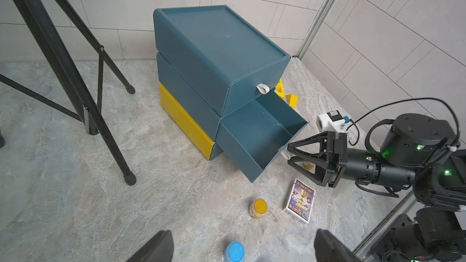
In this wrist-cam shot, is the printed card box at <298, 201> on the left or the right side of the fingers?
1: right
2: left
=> 1
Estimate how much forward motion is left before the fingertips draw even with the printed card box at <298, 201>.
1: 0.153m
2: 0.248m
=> 2
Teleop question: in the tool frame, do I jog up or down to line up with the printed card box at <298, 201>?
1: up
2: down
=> 2
